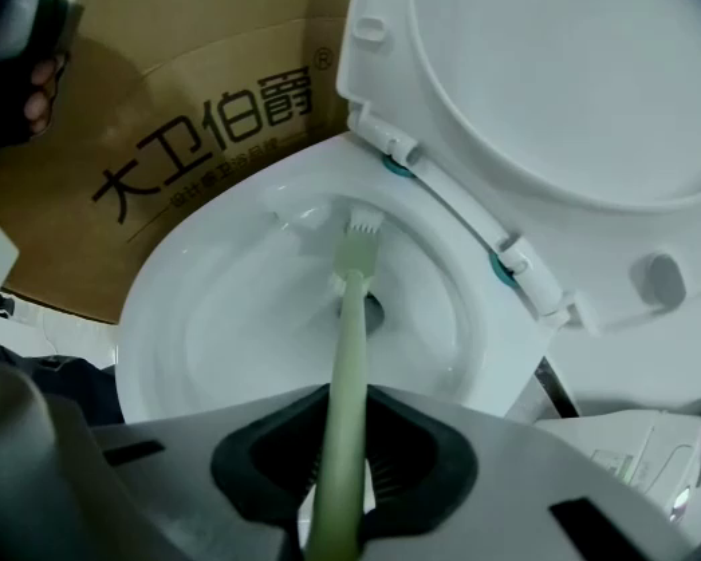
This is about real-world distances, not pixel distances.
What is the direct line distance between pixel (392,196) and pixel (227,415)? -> 22.2 cm
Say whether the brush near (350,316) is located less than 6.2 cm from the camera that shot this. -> No
